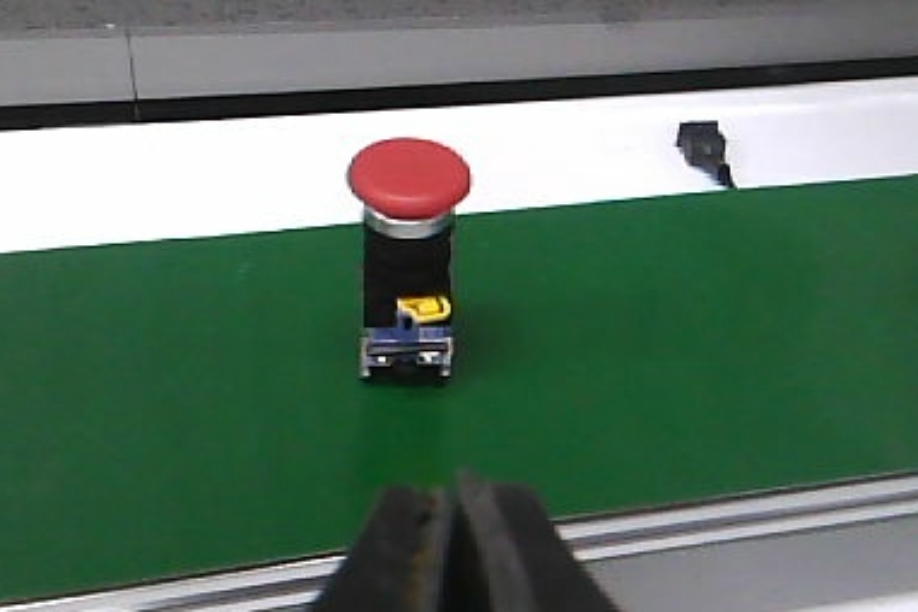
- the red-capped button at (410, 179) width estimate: 35 millimeters
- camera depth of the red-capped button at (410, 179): 338 millimeters
